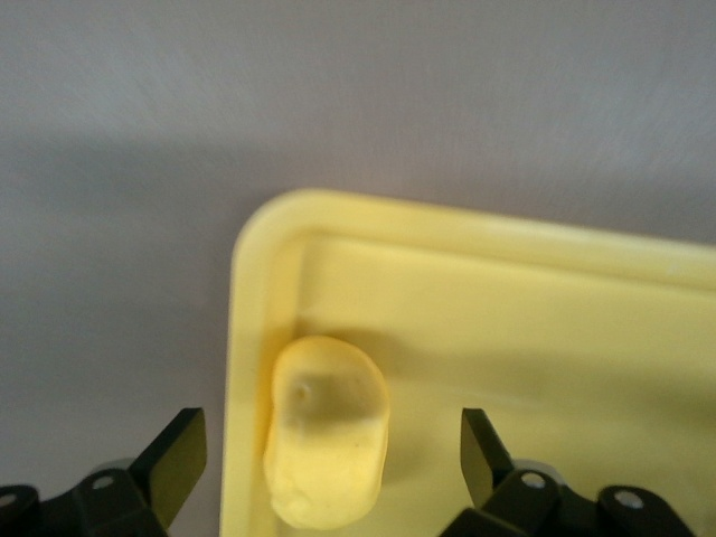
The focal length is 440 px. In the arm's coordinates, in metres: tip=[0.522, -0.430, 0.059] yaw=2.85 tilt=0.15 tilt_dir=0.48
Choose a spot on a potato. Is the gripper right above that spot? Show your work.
Potato: pixel (327, 434)
Spot straight below the gripper: (345, 398)
Gap right in the image: about -0.009 m
Gap up in the image: about -0.016 m
Image right, in the arm's axes = (cos(yaw), sin(yaw)) = (cos(2.85), sin(2.85)) = (-0.958, 0.287)
Image up, in the arm's axes = (-sin(yaw), cos(yaw)) = (-0.287, -0.958)
Move = gap right * image right + gap up * image up = -0.009 * (-0.958, 0.287) + (-0.016) * (-0.287, -0.958) = (0.013, 0.013) m
Target = tip + move = (0.522, -0.430) + (0.013, 0.013) = (0.535, -0.417) m
Length of the move = sqrt(0.013^2 + 0.013^2) = 0.018 m
Lined up (within 0.02 m)? 0.018 < 0.02, so yes
